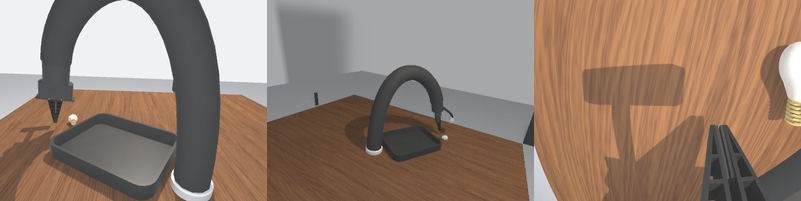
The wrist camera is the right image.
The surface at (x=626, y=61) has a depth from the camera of 12 cm.
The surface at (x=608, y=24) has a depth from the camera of 11 cm.
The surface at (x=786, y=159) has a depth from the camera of 12 cm.
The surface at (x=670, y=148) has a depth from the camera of 14 cm.
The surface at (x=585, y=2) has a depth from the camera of 11 cm.
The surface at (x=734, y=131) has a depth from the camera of 12 cm.
